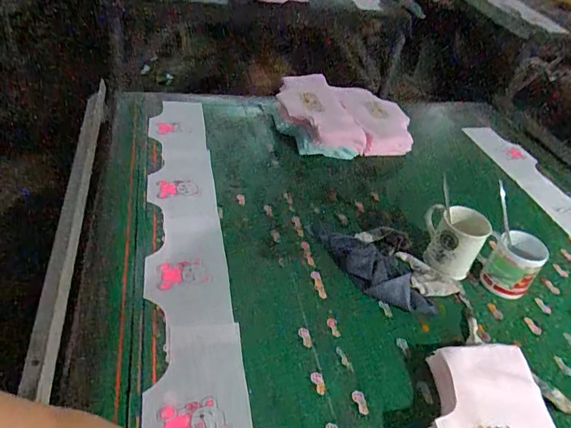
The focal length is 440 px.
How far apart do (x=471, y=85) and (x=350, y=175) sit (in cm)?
153.0

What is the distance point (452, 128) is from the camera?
1127mm

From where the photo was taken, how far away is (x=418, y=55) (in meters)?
2.304

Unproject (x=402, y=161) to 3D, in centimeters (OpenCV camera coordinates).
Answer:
(29.0, -13.0, 109.9)

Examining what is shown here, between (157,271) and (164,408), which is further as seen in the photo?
(157,271)

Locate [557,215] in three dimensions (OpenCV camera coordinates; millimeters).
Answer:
(633, 2, 1036)

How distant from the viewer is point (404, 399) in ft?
2.035

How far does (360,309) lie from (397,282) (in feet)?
0.271

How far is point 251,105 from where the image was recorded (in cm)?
121.9

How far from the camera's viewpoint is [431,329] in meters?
0.724

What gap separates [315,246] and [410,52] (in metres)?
1.798

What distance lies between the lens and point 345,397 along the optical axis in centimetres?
62.3

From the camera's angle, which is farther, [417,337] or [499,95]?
[499,95]

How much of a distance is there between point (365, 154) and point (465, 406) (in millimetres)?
665

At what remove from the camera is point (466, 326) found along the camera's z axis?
0.735 meters

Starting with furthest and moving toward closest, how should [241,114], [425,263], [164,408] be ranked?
[241,114]
[425,263]
[164,408]

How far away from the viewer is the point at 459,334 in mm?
721

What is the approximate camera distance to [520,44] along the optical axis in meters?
2.052

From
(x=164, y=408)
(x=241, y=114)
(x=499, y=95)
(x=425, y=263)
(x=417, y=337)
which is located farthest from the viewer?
(x=499, y=95)

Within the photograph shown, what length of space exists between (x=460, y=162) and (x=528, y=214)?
187mm

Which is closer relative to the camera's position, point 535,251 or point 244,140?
point 535,251

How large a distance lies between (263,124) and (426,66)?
1.445 m

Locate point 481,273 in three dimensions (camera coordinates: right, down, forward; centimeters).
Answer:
(36.4, 11.1, 82.7)
